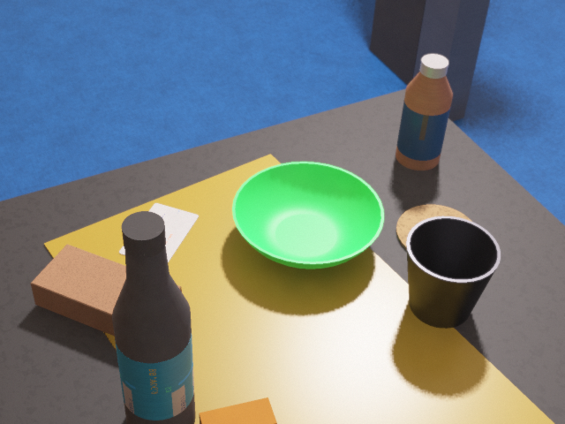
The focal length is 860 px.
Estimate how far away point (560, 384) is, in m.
0.80
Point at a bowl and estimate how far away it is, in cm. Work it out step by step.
Location: (307, 214)
Opposite edges: (233, 215), (383, 215)
Size in the image = 383 − 233 = 150 px
Real size ≈ 15.8 cm
Distance from the camera = focal length × real size ÷ size in the image = 860 × 15.8 ÷ 150 = 90.6 cm
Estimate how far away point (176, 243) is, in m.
0.92
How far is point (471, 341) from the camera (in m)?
0.84
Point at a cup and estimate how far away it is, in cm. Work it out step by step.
Location: (452, 260)
Opposite edges: (453, 216), (453, 327)
Size in the image = 327 − 216 = 111 px
Real size ≈ 10.8 cm
Distance from the camera = focal length × real size ÷ size in the image = 860 × 10.8 ÷ 111 = 83.7 cm
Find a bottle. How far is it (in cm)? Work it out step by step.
Location: (153, 329)
Opposite edges: (112, 320), (190, 316)
Size in the image = √((190 − 112)² + (320 − 316)²) = 78 px
Real size ≈ 5.8 cm
Distance from the camera = focal length × real size ÷ size in the image = 860 × 5.8 ÷ 78 = 63.9 cm
